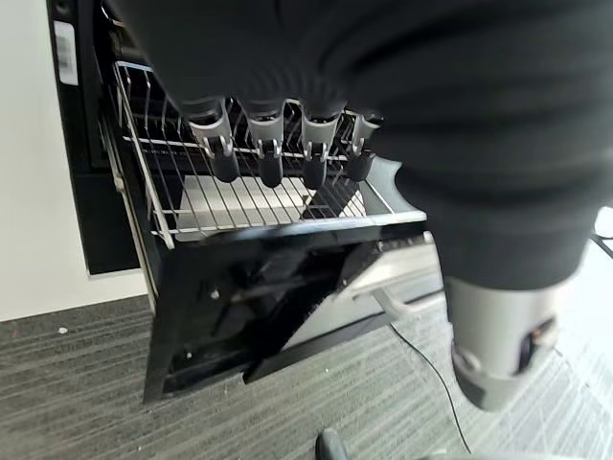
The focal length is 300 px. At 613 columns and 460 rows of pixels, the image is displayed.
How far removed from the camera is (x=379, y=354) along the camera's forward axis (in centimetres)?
90.8

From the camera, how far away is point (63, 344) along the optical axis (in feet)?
1.852

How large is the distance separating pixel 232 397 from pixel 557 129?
73.6 centimetres

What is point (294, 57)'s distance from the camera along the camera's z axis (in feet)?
0.202

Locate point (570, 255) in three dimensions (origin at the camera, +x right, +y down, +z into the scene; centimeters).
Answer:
(5.2, 0.2, 6.1)

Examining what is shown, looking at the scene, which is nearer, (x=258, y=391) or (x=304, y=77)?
(x=304, y=77)

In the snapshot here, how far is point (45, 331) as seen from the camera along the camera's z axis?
1.843 ft

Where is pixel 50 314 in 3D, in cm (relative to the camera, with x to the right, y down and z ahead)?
(-50.3, 13.0, 57.5)

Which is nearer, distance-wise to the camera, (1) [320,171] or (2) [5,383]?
(1) [320,171]

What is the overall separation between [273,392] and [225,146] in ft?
2.249

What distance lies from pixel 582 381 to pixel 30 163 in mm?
1876

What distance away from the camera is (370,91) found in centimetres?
6.1

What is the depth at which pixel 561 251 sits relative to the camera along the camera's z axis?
60mm

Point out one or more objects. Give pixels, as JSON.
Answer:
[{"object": "open door", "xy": [286, 288]}]

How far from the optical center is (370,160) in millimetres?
178

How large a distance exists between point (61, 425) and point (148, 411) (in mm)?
133

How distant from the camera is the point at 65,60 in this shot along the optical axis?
0.288m

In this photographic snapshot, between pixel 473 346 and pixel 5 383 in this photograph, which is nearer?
pixel 473 346
